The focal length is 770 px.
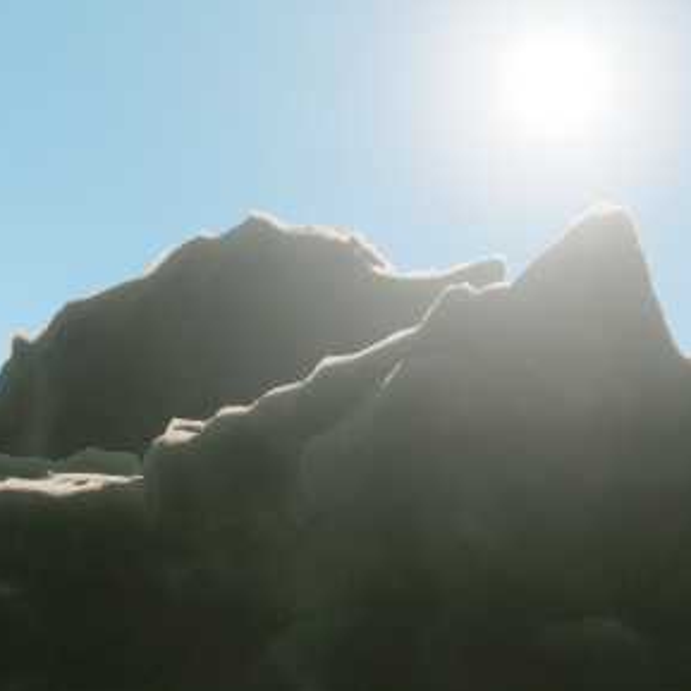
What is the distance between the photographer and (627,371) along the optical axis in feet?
37.3

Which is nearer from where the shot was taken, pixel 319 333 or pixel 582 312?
pixel 582 312

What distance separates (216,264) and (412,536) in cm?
4051

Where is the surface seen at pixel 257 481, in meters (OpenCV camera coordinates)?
(-1.60, 2.49, 14.62)

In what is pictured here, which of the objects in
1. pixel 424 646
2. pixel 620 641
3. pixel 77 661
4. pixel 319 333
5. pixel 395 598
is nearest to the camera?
pixel 620 641

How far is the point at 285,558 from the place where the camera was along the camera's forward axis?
46.6 feet

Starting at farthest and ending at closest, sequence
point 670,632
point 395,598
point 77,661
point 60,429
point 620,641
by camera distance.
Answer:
1. point 60,429
2. point 77,661
3. point 395,598
4. point 670,632
5. point 620,641

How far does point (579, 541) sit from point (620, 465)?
1167 millimetres

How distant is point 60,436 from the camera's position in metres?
43.5

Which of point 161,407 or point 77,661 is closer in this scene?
point 77,661

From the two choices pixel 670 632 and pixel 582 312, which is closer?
pixel 670 632

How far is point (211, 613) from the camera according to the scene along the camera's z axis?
612 inches

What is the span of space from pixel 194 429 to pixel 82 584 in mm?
4484

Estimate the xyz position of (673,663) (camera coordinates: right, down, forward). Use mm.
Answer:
(3760, 3600, 9035)

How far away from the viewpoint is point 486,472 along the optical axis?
1056cm

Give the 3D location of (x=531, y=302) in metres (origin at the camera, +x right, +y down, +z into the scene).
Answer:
(3.11, -0.72, 12.54)

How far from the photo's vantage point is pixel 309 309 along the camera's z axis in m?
47.1

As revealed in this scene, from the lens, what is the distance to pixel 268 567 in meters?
14.9

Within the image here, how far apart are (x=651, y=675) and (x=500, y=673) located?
67.7 inches

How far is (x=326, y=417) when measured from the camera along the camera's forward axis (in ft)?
48.3

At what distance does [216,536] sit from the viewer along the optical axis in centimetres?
1547

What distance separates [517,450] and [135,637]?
9.12 m

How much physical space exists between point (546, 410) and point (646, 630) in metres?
3.04
